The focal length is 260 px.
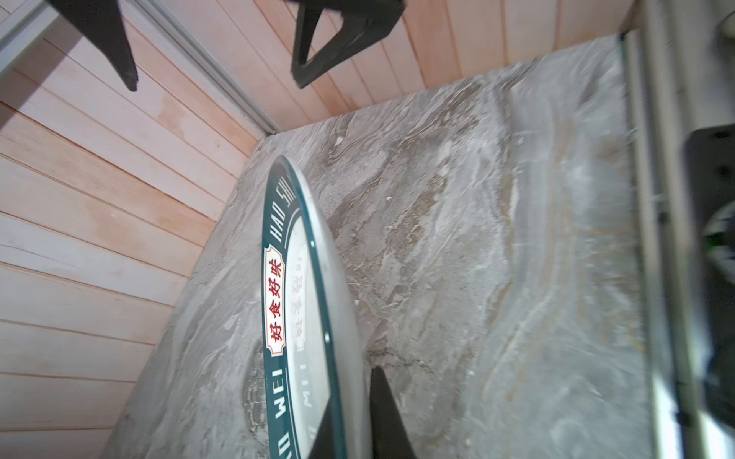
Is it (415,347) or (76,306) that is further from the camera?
(76,306)

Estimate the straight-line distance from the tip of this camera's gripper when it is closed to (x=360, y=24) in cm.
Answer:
15.6

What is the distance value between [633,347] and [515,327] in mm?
74

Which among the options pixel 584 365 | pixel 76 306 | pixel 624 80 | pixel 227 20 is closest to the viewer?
pixel 584 365

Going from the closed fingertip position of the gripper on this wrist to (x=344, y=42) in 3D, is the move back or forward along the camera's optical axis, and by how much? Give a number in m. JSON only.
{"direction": "forward", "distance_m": 0.049}

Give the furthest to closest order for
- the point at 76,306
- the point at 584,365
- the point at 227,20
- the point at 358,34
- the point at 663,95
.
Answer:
the point at 227,20, the point at 76,306, the point at 663,95, the point at 584,365, the point at 358,34

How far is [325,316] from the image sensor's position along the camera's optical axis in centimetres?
6.9

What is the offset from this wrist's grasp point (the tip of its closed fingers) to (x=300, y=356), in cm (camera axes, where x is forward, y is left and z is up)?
(8.9, 4.1, -2.9)

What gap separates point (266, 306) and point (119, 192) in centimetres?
50.2

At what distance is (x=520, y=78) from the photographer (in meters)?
0.338

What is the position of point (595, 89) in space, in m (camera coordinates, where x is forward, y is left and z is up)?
(0.281, -0.258, 0.151)

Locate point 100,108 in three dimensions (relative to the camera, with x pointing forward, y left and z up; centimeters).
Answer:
(47.6, 48.1, 22.5)

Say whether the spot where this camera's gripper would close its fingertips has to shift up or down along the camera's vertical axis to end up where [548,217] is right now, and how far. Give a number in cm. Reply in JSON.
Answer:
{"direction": "up", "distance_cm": 6.8}

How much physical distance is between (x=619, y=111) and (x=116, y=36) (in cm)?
39.5

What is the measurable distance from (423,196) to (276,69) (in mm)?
465

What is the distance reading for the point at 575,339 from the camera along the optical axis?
0.669 feet

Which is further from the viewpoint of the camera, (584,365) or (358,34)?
(584,365)

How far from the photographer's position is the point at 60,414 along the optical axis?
445 mm

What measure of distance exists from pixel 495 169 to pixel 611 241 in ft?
0.411

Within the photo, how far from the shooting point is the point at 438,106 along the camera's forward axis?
0.394 metres

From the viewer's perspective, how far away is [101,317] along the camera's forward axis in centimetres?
48.5

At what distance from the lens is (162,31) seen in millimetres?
530

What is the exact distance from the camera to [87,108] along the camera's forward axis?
464mm

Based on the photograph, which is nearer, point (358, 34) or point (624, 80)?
point (358, 34)

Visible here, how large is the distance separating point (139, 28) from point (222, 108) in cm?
18.5

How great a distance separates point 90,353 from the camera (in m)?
0.475

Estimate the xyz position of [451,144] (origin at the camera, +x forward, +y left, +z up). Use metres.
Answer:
(0.349, -0.125, 0.117)
